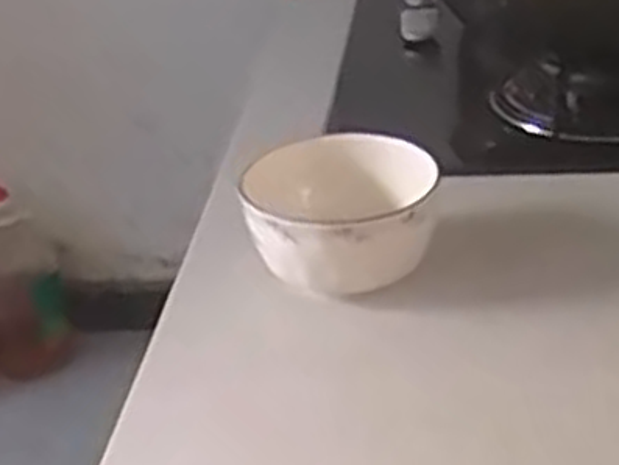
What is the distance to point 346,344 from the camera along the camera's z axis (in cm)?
69.0

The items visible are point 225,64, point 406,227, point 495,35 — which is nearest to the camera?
point 406,227

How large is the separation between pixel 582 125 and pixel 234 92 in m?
0.658

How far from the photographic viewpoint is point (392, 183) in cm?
74.5

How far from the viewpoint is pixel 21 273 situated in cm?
187.4

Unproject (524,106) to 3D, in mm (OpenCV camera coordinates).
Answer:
(187, -109, 942)

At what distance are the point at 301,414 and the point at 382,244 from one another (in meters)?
0.119

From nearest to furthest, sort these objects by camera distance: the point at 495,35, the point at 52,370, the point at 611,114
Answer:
the point at 495,35 < the point at 611,114 < the point at 52,370

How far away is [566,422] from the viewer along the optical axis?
0.619 metres

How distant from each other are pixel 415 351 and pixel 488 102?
13.65 inches

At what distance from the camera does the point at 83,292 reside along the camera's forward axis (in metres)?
1.987

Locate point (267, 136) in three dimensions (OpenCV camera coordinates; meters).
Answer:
(-0.055, -0.126, 1.435)

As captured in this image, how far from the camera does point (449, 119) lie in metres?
1.114

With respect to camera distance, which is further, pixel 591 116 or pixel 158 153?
pixel 158 153

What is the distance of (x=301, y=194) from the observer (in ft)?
2.366

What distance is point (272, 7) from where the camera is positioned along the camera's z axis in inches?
55.55

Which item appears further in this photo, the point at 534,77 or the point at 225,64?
the point at 225,64

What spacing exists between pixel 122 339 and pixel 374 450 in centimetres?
130.6

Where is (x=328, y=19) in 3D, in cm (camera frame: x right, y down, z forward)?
(2.2, -25.2, 128.6)

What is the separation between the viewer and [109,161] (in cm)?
194.8

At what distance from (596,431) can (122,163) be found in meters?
1.444

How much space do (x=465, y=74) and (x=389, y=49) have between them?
14.6 cm

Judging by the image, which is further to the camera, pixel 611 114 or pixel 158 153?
pixel 158 153
